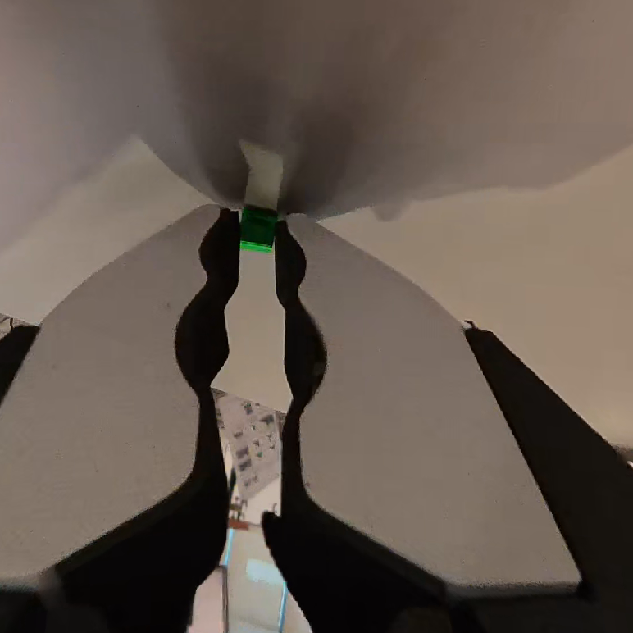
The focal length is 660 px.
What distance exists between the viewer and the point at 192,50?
9.4 cm

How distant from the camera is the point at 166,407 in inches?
3.19

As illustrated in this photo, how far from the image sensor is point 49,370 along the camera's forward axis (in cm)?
8.5

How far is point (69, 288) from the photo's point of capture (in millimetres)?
222

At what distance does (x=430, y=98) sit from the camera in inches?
3.86

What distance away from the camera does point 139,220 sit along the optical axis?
15.7 centimetres

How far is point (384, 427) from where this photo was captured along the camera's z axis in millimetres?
82

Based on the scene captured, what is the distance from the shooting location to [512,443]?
0.081 m
